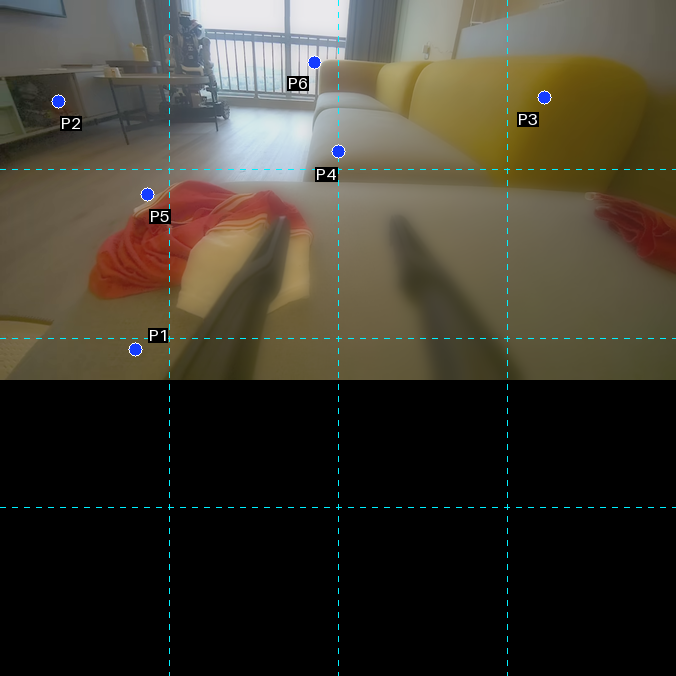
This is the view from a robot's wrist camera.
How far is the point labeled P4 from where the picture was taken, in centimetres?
81 cm
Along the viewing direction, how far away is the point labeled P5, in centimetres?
123 cm
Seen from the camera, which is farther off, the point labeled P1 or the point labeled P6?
the point labeled P6
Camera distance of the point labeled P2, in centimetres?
180 cm
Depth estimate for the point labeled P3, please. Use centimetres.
67 cm
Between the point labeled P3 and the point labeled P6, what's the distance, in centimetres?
364 cm
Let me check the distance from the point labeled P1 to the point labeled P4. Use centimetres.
68 cm
